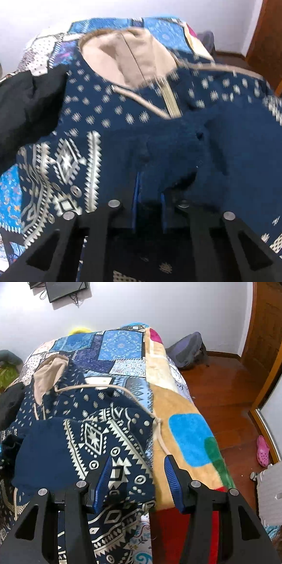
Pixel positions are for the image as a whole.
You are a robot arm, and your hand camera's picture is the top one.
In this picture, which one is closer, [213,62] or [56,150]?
[56,150]

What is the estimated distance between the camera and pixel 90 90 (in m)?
0.210

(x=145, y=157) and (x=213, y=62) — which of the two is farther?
(x=213, y=62)

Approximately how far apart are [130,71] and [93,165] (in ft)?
0.482

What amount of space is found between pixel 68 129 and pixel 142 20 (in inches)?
22.60

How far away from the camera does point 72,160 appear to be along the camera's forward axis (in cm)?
15.0

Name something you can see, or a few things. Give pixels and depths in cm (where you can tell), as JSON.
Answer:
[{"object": "beige-lined hood", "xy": [130, 52], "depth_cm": 19.1}, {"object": "rumpled black garment", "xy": [21, 113]}, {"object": "hooded jacket", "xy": [91, 117], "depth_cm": 18.0}]

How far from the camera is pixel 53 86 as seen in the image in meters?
0.196

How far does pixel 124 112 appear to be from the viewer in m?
0.189

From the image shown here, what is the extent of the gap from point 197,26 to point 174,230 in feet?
5.825

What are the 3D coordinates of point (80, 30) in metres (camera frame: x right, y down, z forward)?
(-0.240, -0.420, 0.418)

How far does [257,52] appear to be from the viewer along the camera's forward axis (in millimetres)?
1234

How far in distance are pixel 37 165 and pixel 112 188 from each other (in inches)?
3.83

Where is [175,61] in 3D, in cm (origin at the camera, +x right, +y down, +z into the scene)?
(5.2, -12.3, 20.0)

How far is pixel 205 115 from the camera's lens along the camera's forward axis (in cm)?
15.3

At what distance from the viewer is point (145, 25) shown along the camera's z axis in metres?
0.462

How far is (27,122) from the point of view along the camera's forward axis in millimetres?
182

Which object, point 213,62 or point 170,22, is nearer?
point 213,62
